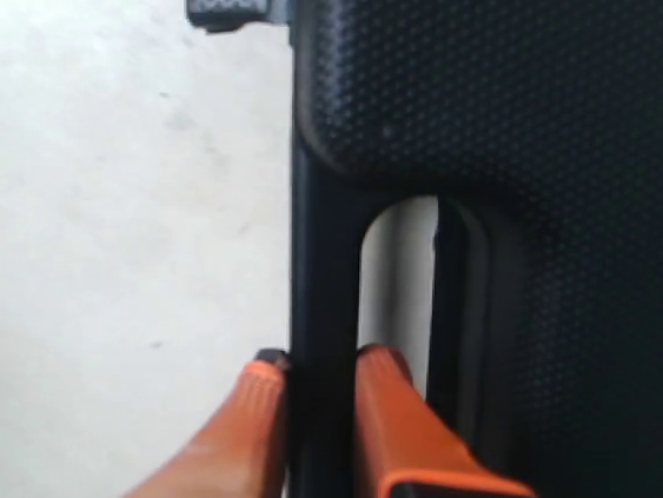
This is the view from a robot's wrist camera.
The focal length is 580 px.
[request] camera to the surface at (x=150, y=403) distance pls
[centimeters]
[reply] 21.9 centimeters.
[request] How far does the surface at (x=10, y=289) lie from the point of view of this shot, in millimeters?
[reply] 215 millimeters.
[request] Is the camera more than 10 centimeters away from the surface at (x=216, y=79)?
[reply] Yep.
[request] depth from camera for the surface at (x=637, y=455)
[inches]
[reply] 4.2 inches.
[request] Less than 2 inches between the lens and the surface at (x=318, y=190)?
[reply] Nope.
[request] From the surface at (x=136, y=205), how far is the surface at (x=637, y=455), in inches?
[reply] 6.4 inches.
